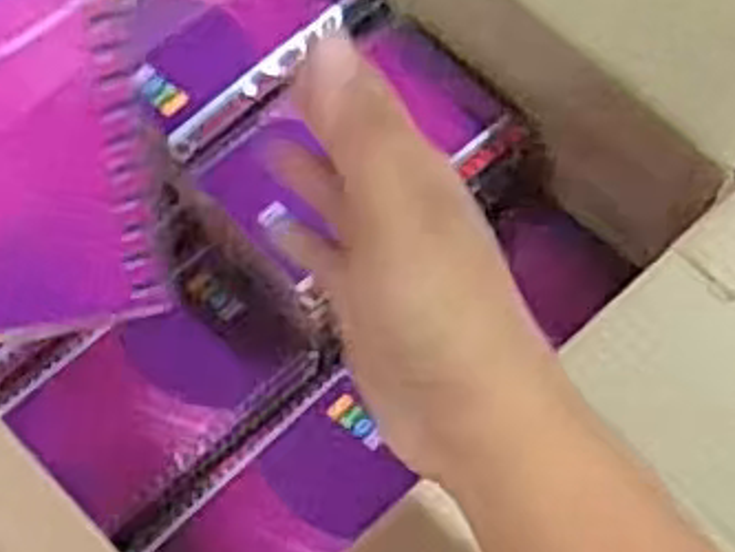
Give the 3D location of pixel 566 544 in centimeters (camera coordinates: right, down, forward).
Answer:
(5.9, 8.0, 36.0)

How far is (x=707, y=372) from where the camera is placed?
47.1cm

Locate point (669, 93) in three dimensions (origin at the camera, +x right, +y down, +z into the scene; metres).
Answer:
(0.129, -0.076, 0.525)

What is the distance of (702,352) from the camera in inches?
18.60

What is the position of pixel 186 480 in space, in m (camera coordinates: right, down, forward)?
(-0.083, 0.095, 0.572)

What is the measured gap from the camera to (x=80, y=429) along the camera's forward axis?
59.9 centimetres

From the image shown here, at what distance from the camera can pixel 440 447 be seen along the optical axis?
0.36 meters

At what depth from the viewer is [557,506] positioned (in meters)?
0.36

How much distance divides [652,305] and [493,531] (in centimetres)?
14.9

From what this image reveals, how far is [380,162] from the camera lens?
1.146 feet

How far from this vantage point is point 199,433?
0.58 m

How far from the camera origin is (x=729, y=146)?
49.7cm

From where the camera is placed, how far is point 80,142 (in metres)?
0.27
